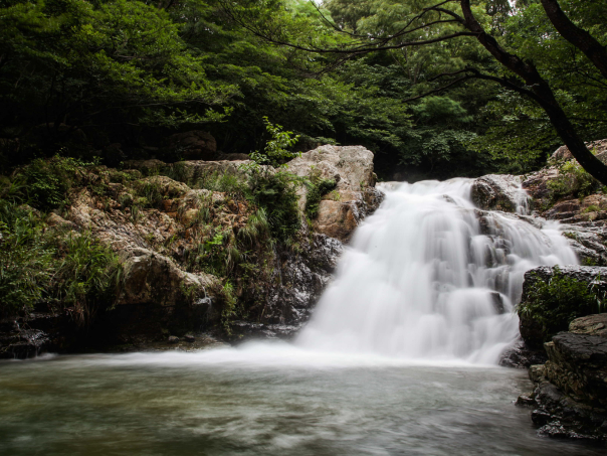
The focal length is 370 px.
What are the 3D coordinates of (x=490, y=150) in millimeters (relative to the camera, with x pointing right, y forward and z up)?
(2866, 5591, 1183)

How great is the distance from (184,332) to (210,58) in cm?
1041

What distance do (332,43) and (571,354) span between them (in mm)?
14382

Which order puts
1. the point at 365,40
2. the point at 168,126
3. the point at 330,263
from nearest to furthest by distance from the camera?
1. the point at 365,40
2. the point at 330,263
3. the point at 168,126

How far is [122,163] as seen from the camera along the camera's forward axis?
9911 millimetres

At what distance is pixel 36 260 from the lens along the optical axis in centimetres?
595

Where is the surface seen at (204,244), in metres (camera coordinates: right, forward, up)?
(-2.11, 7.97, -0.34)

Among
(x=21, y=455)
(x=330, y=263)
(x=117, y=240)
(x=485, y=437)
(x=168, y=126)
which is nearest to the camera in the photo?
(x=21, y=455)

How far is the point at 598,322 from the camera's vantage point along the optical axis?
14.0ft

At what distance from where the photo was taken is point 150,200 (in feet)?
28.2

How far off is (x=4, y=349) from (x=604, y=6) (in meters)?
8.92

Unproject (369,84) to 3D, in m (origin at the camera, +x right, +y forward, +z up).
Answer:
(3.74, 20.91, 8.15)

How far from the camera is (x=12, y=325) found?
564 centimetres

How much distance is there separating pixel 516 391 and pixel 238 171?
26.6 feet

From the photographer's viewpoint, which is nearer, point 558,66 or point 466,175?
point 558,66

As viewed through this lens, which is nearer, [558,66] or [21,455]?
[21,455]

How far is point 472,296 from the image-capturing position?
8190 mm

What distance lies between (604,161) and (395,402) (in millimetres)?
12707

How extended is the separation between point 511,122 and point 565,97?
137cm

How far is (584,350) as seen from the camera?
3335 mm

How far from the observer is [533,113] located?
5.28m

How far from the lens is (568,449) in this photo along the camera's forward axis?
2834mm

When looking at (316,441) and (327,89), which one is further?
(327,89)
